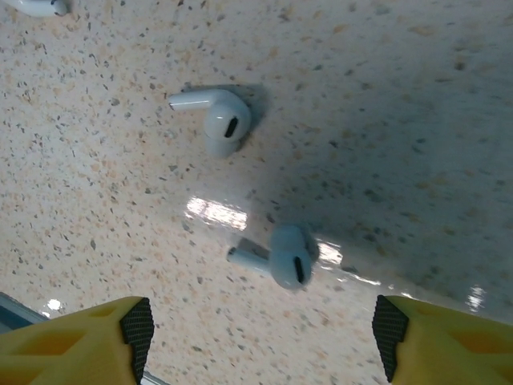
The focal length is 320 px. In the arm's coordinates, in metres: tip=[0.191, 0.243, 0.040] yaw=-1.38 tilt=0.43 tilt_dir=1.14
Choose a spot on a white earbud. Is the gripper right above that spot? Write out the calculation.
White earbud: at (227, 124)
Spot straight below the gripper: (279, 285)
Offset right in the picture ≈ -0.017 m
Offset up in the picture ≈ 0.054 m
Picture right, in the arm's axes = (cos(yaw), sin(yaw)) = (cos(-1.38), sin(-1.38)) = (0.190, -0.982)
Picture up, in the arm's axes = (-sin(yaw), cos(yaw)) = (0.982, 0.190)
Move = offset right × picture right + offset up × picture up = -0.017 × (0.190, -0.982) + 0.054 × (0.982, 0.190) = (0.050, 0.027) m
Target = tip + move = (0.191, 0.243) + (0.050, 0.027) = (0.241, 0.270) m
Distance to move = √(0.050² + 0.027²) = 0.057 m
Lined up (within 0.02 m)? 0.057 ≥ 0.02, so no
